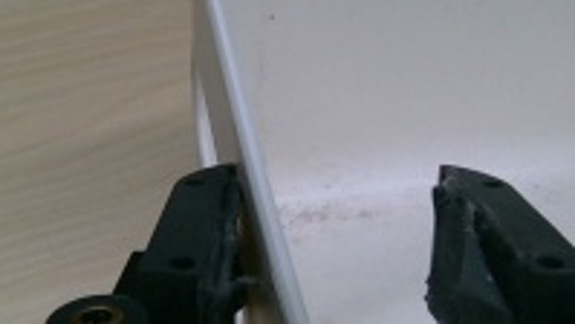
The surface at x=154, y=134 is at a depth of 29 cm.
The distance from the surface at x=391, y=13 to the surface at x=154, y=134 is 12 cm.
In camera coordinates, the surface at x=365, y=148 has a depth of 26 cm.
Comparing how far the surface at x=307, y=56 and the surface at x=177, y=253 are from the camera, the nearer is the surface at x=177, y=253.
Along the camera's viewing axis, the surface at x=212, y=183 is 10 cm out.
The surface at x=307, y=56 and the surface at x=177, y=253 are 16 cm apart.
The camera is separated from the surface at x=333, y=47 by 23 cm.
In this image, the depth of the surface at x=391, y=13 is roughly 23 cm.
